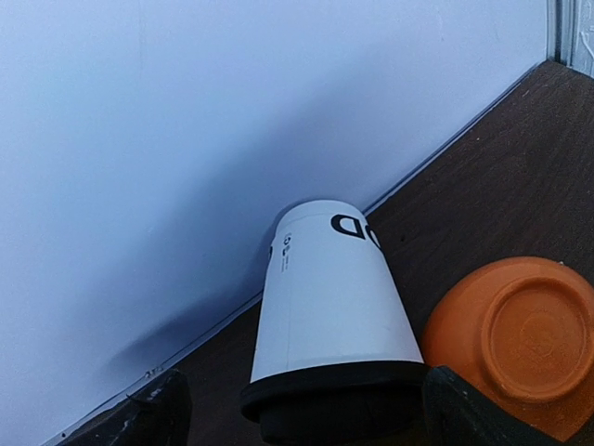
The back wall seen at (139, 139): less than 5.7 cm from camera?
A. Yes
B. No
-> B. No
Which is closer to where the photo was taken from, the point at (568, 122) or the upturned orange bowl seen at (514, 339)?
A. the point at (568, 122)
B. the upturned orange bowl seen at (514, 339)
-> B. the upturned orange bowl seen at (514, 339)
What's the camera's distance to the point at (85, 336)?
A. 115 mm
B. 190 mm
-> B. 190 mm
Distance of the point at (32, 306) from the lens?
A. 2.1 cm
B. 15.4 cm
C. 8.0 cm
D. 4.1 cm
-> B. 15.4 cm
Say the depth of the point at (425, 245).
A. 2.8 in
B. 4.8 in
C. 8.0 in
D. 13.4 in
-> C. 8.0 in
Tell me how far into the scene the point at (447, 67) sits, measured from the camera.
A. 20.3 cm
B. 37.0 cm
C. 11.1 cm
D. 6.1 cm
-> A. 20.3 cm
